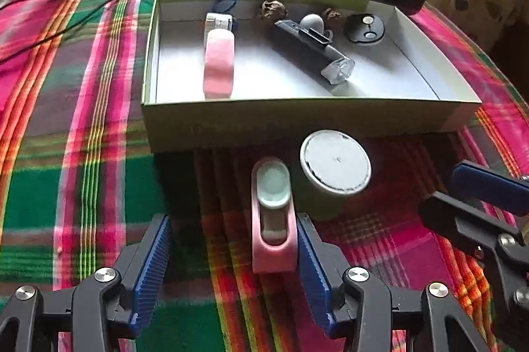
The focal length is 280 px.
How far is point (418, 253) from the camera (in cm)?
12.2
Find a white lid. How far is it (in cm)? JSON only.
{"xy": [335, 166], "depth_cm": 11.5}
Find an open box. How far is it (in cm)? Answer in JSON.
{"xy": [303, 116], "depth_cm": 13.8}
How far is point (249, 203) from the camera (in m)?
0.136
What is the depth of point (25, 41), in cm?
21.2
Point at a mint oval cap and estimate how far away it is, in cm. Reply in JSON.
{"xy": [274, 184], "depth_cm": 11.8}
